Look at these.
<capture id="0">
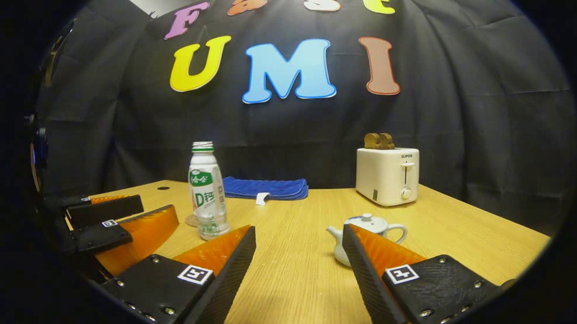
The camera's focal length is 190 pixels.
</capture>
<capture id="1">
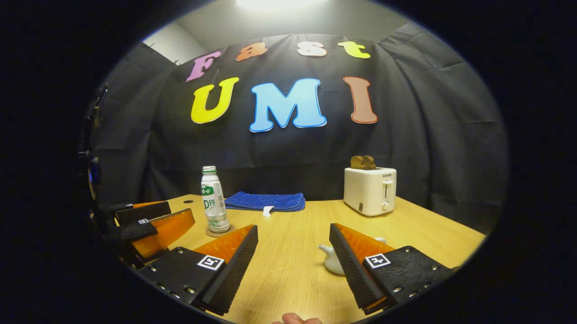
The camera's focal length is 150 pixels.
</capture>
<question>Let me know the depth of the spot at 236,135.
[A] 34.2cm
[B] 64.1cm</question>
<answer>B</answer>
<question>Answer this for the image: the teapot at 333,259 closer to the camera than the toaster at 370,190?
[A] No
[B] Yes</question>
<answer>B</answer>
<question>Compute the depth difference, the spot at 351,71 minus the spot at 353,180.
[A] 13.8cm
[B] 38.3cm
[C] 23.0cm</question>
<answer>A</answer>
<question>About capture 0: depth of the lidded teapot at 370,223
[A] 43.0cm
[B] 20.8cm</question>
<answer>B</answer>
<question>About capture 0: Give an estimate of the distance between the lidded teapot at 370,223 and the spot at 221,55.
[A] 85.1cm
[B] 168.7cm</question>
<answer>A</answer>
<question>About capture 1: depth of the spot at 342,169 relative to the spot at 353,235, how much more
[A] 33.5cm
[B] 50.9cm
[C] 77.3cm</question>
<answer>B</answer>
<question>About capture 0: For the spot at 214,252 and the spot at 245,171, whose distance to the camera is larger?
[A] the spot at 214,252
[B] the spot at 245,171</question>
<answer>B</answer>
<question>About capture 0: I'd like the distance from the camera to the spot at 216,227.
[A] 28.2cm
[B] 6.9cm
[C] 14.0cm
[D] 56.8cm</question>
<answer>A</answer>
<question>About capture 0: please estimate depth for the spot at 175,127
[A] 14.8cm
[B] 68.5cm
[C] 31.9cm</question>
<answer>B</answer>
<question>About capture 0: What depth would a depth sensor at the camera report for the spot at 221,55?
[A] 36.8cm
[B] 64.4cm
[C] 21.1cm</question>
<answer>B</answer>
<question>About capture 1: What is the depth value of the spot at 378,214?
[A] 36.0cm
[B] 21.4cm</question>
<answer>A</answer>
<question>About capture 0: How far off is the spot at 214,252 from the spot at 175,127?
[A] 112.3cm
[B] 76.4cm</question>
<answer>B</answer>
